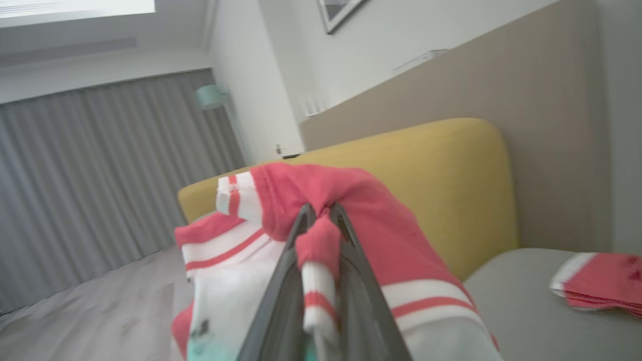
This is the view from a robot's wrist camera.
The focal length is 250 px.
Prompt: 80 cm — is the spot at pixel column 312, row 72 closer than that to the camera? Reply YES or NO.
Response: NO.

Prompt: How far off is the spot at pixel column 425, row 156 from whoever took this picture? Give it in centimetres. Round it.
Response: 67 cm.

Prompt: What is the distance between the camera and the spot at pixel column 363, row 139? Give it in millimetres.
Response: 1014 mm.

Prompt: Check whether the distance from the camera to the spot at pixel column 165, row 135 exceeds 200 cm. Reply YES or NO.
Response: YES.

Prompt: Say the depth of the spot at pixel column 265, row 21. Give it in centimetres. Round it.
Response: 168 cm.

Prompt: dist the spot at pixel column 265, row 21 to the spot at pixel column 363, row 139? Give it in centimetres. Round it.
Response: 130 cm.

